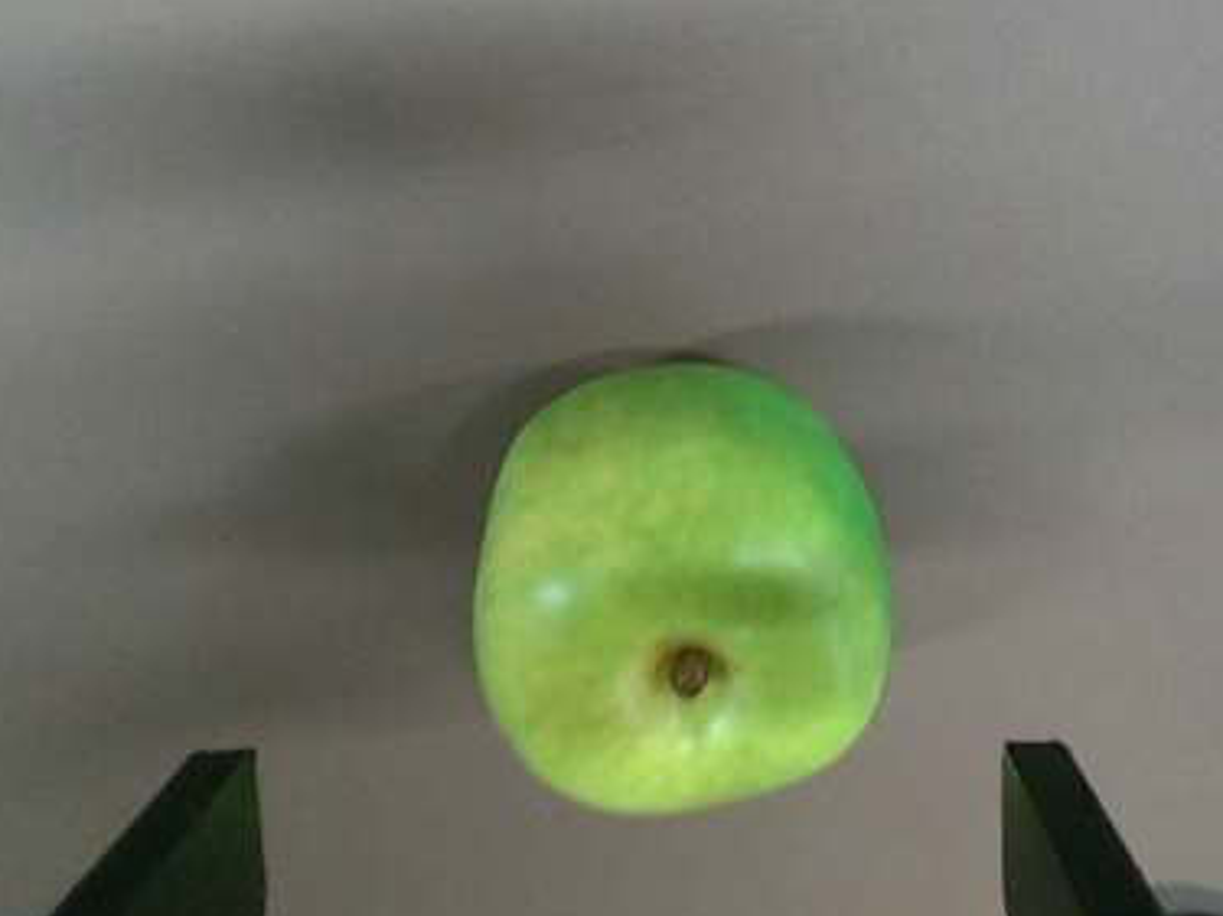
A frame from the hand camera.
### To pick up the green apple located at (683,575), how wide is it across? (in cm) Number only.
7.6

